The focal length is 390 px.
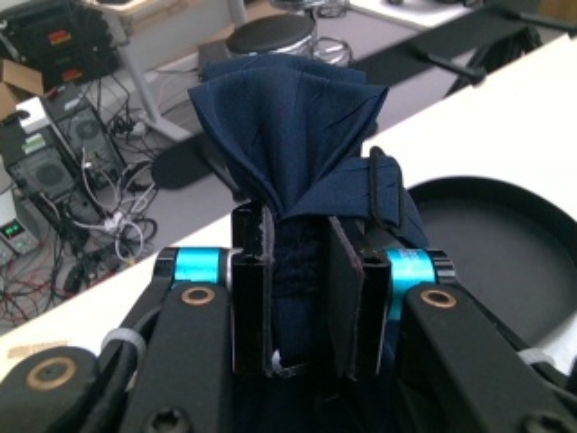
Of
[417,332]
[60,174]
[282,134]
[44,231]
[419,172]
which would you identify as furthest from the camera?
[44,231]

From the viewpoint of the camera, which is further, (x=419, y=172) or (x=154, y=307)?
(x=419, y=172)

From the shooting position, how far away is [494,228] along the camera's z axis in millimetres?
354

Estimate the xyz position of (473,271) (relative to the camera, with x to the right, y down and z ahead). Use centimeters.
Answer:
(14.9, 4.5, 33.0)

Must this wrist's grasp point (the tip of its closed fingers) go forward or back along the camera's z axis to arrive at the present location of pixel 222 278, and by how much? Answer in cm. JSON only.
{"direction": "back", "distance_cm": 2.9}

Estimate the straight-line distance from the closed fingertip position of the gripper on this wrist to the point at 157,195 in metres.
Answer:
1.49

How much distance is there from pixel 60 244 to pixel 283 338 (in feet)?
5.11

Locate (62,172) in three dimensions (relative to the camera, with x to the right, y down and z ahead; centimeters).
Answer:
(-76.2, -14.9, 125.5)

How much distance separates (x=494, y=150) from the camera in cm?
42.6

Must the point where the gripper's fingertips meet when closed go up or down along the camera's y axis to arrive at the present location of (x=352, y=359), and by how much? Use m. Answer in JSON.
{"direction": "down", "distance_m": 0.022}

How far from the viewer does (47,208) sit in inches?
49.73

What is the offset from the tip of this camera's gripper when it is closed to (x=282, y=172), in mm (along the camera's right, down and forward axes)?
(-2, -18, -23)

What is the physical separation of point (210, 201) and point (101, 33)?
5.100ft

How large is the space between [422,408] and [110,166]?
166.7 centimetres

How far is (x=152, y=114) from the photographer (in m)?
1.73

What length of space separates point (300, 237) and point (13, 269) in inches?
64.77

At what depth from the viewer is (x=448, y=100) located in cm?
50.9

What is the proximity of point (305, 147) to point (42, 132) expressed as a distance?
1447 millimetres

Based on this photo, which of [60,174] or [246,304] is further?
[60,174]

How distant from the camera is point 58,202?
129.8cm

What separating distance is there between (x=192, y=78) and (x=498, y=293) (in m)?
2.17

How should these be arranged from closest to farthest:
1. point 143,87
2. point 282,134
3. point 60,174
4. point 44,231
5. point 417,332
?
point 417,332 < point 282,134 < point 60,174 < point 44,231 < point 143,87

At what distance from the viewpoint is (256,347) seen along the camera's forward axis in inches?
3.31

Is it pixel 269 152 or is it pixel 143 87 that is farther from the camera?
pixel 143 87

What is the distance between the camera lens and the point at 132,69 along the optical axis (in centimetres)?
155.5

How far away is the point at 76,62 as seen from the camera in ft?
7.46

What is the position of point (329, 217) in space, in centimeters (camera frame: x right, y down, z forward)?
(1.0, 0.0, 9.6)
